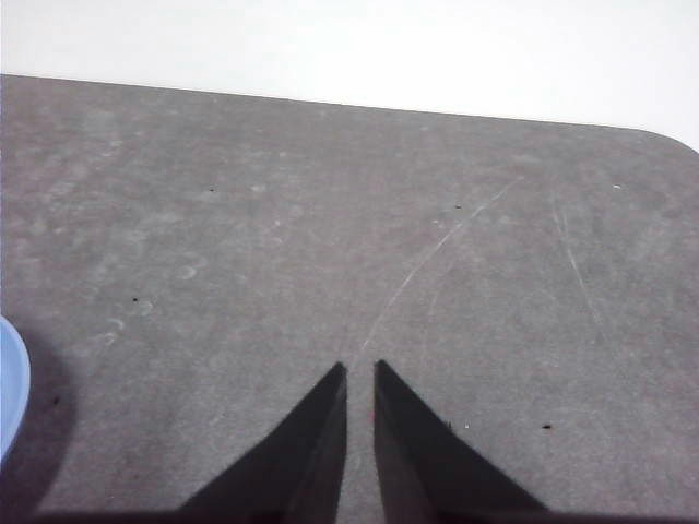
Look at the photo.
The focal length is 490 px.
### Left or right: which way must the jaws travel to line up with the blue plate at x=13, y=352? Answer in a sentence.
The lateral correction needed for the blue plate at x=13, y=352 is to the left.

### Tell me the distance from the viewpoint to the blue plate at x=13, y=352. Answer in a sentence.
The blue plate at x=13, y=352 has a depth from the camera of 23.7 cm.

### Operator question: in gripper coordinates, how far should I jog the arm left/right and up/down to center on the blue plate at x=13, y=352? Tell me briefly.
Go 16.6 cm to the left and 5.5 cm down.

